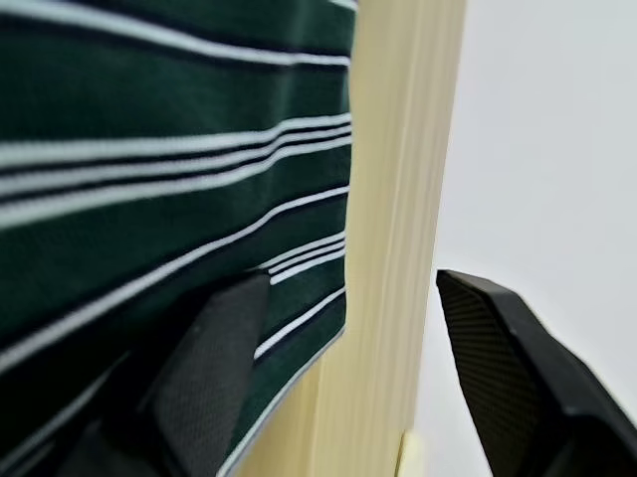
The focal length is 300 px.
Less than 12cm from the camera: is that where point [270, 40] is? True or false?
True
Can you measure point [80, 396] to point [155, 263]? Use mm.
Approximately 31mm.
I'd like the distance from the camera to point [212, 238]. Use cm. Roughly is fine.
It's roughly 9cm from the lens.
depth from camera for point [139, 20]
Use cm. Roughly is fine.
That's 7cm.
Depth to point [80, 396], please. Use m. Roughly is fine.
Roughly 0.06m.
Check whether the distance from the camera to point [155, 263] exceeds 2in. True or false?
True
